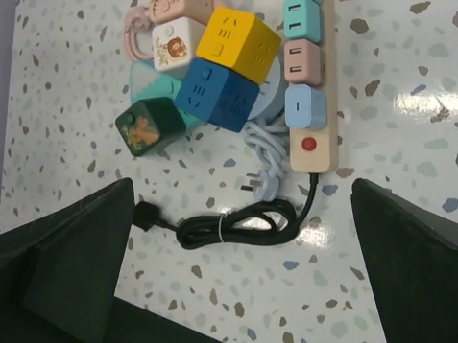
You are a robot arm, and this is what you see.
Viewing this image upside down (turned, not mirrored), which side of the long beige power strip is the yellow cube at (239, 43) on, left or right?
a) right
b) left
a

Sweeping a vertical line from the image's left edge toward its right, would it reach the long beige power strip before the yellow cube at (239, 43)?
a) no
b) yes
a

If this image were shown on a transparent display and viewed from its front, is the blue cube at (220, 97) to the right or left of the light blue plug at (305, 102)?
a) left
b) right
a

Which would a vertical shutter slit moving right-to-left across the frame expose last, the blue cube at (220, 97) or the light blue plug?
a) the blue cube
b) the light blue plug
a

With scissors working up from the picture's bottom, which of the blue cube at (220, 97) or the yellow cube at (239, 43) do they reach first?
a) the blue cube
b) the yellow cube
a

